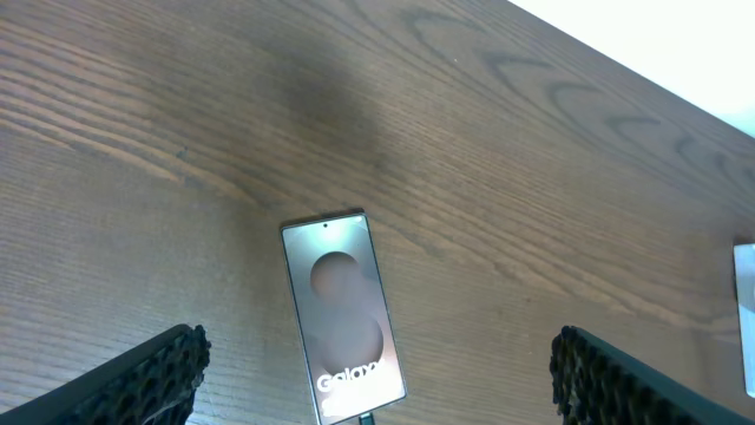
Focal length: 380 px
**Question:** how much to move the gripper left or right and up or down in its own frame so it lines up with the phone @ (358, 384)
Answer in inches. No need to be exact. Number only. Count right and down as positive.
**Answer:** (-1, 8)

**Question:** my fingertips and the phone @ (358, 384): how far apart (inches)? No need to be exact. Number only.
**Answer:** 10

